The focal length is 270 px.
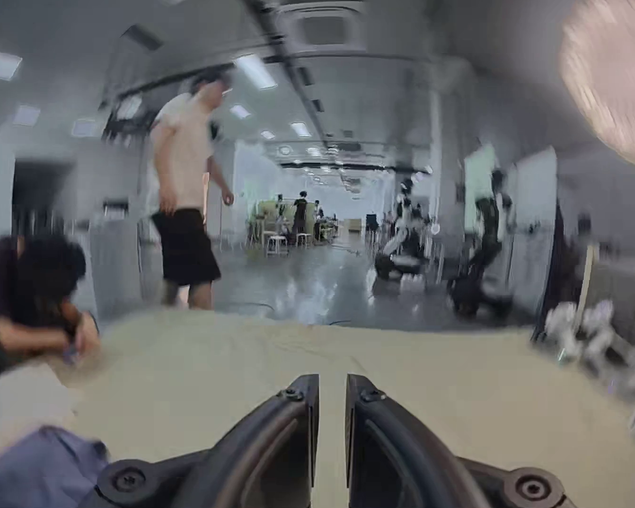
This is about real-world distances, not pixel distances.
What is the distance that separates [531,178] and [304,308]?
9.835ft

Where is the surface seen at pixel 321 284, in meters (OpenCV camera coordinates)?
(0.047, 0.422, 3.634)

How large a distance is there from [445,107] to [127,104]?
7.557 meters

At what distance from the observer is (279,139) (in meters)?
7.209

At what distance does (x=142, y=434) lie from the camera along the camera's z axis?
34.9 centimetres

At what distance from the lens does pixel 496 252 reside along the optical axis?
7.650 ft

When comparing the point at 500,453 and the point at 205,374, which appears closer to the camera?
the point at 500,453

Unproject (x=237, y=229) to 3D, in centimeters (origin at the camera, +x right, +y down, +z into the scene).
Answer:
(-207.4, -65.2, 678.2)

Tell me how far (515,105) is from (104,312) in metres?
8.355

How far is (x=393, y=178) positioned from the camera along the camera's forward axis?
667.7 centimetres

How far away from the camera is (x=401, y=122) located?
635.8cm

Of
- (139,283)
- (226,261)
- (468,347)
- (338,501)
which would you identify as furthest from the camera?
(226,261)

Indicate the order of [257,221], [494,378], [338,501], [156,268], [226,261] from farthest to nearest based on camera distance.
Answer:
[257,221] > [226,261] > [156,268] > [494,378] > [338,501]

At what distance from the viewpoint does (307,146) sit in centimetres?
709.2

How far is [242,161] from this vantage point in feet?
22.459

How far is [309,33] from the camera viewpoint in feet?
8.583

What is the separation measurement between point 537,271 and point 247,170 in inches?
266.75

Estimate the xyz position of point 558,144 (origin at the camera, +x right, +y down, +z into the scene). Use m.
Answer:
(6.188, -2.997, 4.687)

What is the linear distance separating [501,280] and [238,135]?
7.483 metres

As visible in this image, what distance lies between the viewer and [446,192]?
17.645ft

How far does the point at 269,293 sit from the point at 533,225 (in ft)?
9.893

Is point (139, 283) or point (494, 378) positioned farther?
point (139, 283)

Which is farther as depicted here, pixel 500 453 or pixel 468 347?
pixel 468 347
